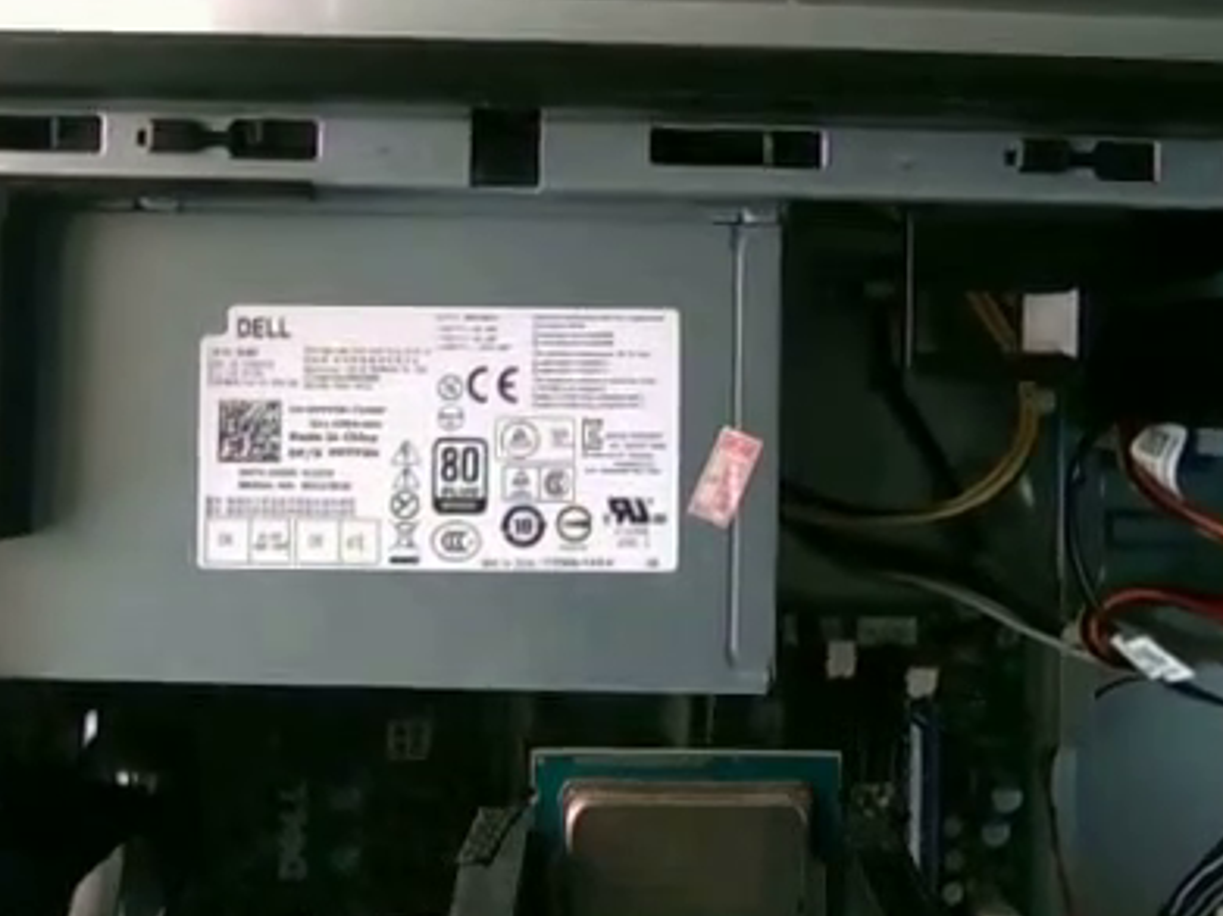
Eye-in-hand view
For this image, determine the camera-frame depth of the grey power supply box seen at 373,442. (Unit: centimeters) 20.0 cm
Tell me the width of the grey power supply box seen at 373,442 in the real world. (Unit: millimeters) 78 mm
